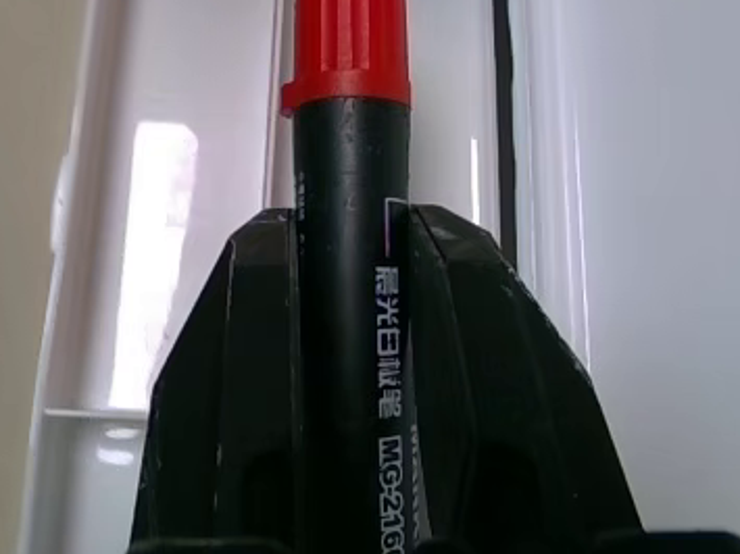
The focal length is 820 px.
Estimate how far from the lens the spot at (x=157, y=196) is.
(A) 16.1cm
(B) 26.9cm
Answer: A
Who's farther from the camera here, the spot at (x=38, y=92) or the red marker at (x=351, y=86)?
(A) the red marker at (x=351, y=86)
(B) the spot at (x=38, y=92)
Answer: B
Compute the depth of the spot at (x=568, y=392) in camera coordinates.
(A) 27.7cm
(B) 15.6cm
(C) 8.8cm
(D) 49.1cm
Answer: C
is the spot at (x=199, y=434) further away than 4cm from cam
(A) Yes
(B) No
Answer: A
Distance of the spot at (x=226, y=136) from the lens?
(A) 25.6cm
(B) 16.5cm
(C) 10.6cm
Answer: B
